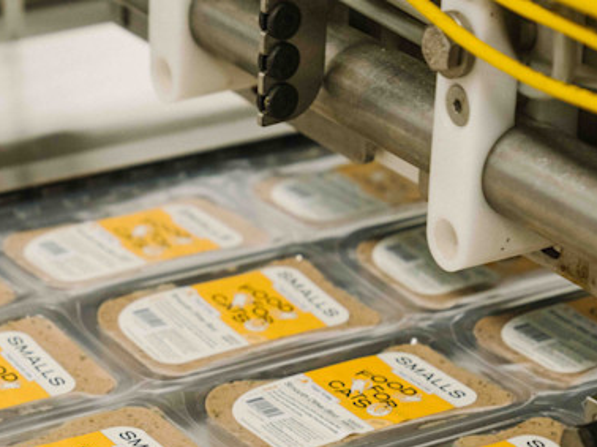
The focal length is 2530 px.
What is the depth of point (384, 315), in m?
1.433
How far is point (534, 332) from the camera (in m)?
1.414
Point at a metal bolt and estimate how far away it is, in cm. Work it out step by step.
Location: (446, 52)
Endpoints: (433, 27), (458, 76)
Size in the image = sqrt((458 - 433)^2 + (76 - 27)^2) = 55 px
True size ≈ 2.4 cm
Distance from the camera = focal length * true size / size in the image = 2530 * 2.4 / 55 = 110.4 cm
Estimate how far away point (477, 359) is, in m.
1.389
